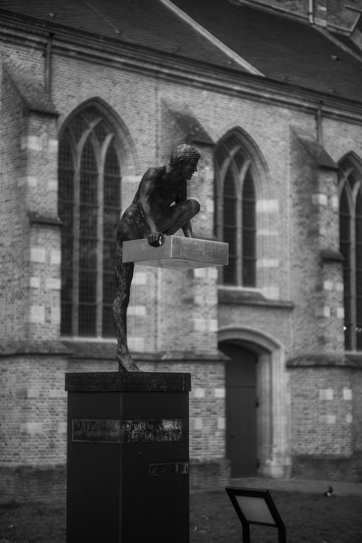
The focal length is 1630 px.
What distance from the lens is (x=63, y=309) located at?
3414cm

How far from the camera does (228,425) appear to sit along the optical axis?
38365 mm

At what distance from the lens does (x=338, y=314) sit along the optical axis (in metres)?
39.3

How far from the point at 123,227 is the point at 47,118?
1602 cm

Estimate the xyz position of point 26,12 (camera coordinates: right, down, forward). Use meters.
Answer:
(-3.17, -5.34, 33.64)

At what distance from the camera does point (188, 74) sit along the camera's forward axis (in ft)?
123

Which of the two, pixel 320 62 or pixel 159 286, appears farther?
pixel 320 62

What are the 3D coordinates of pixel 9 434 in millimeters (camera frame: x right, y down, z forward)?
(-3219, 3070, 30675)

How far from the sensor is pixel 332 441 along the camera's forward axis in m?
38.4

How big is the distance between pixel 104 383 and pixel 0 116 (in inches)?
720

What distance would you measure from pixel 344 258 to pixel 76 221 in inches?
361

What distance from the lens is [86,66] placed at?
114 ft

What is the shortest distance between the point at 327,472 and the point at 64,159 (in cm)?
981

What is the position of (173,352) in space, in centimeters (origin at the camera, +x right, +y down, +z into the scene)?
(-16, 173, 3498)

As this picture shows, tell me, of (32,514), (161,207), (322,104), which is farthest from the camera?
(322,104)

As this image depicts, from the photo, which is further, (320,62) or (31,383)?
(320,62)

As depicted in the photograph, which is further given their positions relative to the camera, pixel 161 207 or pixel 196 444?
pixel 196 444

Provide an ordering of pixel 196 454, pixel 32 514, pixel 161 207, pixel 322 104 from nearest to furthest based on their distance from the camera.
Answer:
pixel 161 207, pixel 32 514, pixel 196 454, pixel 322 104

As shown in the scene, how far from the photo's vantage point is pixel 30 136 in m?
31.3

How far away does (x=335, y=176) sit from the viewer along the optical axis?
131ft

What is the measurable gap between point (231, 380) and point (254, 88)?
7099 mm

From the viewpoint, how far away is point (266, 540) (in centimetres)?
2184

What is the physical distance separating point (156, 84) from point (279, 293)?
21.1ft
